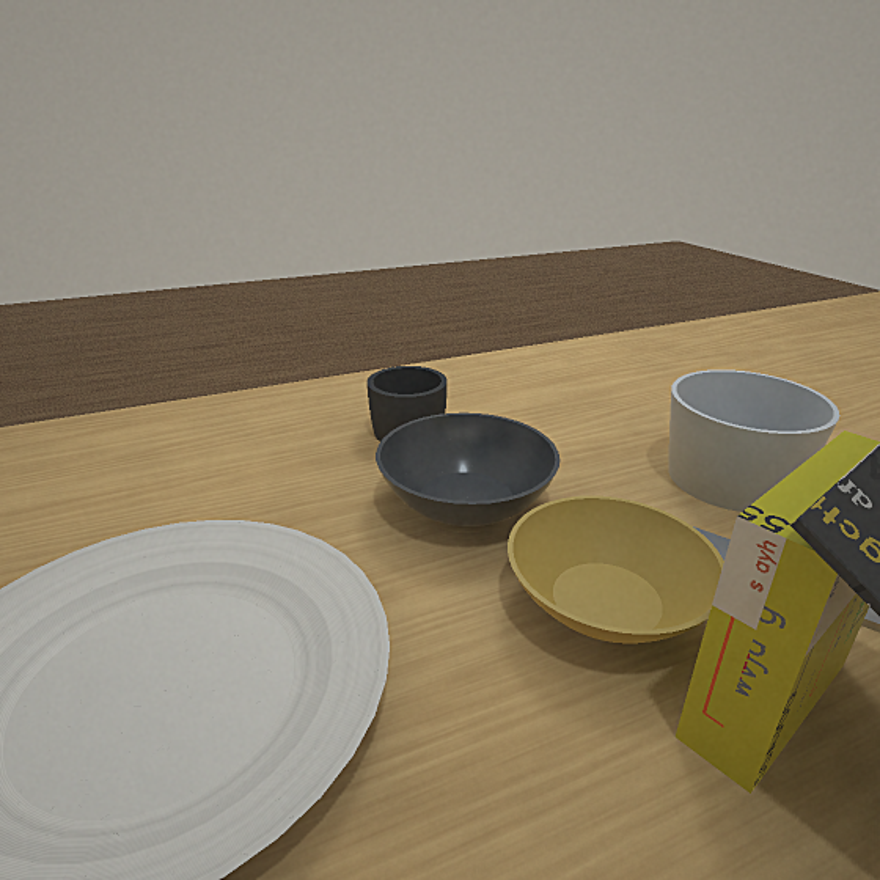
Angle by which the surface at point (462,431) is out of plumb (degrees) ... 28
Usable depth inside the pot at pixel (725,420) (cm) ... 5.6
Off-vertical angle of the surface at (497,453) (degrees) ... 40
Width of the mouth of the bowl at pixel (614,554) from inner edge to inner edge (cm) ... 10.3
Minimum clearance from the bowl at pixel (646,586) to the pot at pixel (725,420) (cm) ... 7.2
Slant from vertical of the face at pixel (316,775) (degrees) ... 68
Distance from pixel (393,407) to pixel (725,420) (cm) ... 25.1
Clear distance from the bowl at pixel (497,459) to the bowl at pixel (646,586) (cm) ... 0.8
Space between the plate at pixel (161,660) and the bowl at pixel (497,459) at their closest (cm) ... 5.1
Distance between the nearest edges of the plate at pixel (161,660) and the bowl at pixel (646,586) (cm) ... 6.6
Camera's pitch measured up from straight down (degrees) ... 62
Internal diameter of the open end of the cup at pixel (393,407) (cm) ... 5.4
